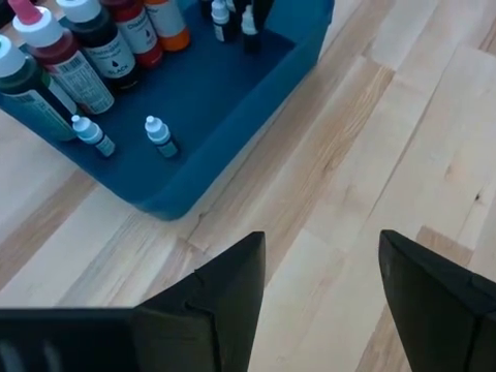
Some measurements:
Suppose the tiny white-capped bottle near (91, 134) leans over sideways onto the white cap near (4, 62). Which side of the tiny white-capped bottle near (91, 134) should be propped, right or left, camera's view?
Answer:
left
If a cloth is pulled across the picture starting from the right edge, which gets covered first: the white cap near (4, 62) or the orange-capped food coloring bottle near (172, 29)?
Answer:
the orange-capped food coloring bottle
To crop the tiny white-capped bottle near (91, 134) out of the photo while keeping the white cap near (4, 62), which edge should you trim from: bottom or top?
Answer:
bottom
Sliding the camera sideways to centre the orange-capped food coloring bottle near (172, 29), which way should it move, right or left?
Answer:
left
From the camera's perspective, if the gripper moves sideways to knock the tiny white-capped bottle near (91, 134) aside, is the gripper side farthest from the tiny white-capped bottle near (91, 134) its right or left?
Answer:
right
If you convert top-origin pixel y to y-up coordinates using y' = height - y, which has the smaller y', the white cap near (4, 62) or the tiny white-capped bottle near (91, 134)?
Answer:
the tiny white-capped bottle
